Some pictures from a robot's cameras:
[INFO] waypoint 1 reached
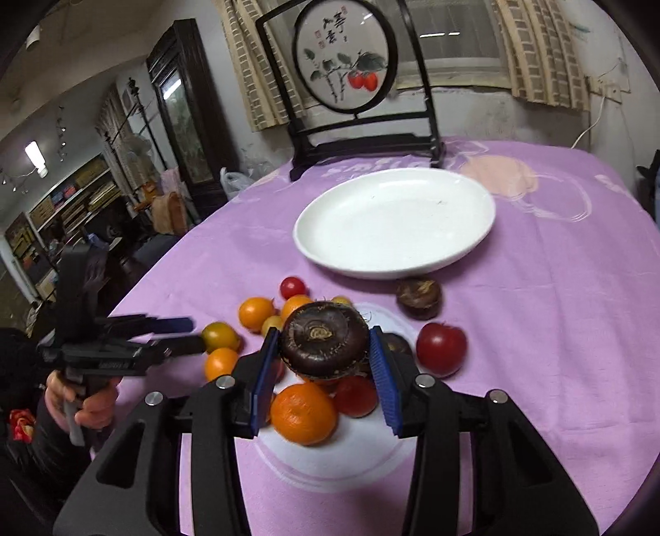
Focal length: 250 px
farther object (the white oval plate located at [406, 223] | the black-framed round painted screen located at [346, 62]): The black-framed round painted screen
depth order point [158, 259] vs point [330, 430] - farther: Point [158, 259]
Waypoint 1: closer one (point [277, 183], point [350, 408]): Point [350, 408]
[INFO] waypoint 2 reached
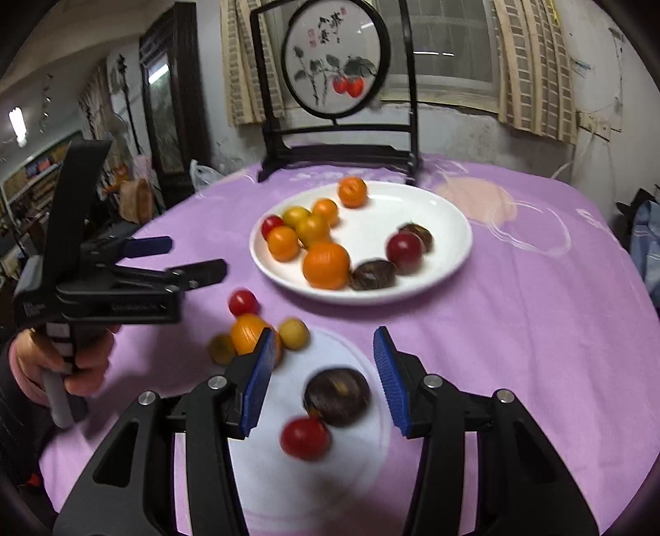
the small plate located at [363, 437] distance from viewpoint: 14 cm
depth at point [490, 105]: 70 cm
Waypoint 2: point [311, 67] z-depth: 42 cm
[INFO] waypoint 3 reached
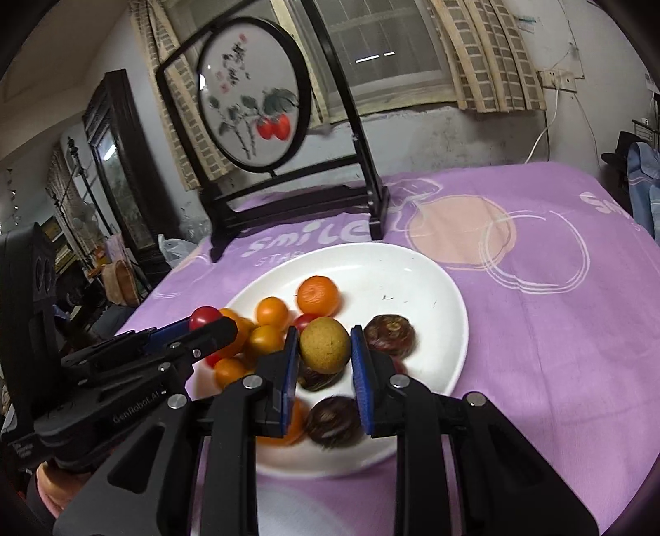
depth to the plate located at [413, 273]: 25 cm
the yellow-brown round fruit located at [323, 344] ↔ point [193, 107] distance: 125 cm
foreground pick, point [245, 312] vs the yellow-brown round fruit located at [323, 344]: The yellow-brown round fruit located at [323, 344]
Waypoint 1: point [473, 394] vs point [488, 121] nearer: Point [473, 394]
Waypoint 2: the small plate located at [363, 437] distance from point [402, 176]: 46 cm
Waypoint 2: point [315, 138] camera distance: 115 cm
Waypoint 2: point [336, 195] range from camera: 39 cm
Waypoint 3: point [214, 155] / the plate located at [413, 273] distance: 111 cm
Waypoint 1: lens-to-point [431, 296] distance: 20 cm
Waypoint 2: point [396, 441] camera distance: 13 cm
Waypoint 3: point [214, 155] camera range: 101 cm
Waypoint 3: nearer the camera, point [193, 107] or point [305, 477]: Point [305, 477]
